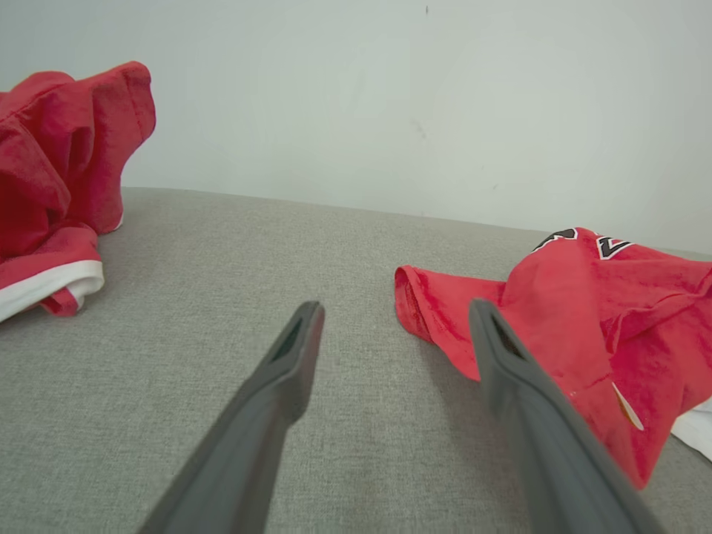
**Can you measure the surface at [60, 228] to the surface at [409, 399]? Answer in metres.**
0.279 m

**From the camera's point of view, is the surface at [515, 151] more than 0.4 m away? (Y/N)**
Y

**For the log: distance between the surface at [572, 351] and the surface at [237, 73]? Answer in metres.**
0.589 m

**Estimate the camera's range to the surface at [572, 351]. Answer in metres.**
0.165 m

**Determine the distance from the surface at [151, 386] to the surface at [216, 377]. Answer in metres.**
0.033 m

